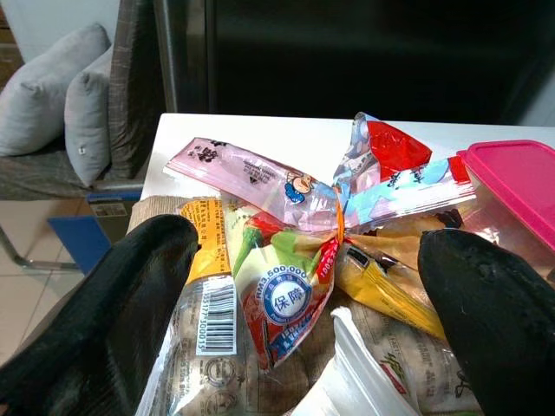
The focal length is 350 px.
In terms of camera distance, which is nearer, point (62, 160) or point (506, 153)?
point (506, 153)

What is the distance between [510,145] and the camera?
21.0 cm

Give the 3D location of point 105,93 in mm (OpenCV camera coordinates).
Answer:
(-361, -232, 736)

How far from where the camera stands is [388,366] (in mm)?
140

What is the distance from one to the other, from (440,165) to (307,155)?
0.166m

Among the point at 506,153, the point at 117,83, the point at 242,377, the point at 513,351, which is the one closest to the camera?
the point at 513,351

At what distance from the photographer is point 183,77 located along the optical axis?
445 mm

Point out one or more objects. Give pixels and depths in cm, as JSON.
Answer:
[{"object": "yellow foil packet", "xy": [381, 286], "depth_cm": 13.8}]

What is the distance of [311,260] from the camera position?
0.442 ft

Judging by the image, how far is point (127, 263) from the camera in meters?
0.068

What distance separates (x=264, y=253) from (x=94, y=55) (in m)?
0.879

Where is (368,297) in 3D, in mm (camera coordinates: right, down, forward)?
(37, 38, 142)

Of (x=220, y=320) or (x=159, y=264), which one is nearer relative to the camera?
(x=159, y=264)

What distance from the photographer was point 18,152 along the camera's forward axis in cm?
78.4

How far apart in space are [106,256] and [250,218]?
75 millimetres

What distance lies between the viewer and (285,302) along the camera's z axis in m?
0.126

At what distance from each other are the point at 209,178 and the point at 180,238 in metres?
0.056

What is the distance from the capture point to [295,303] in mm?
127
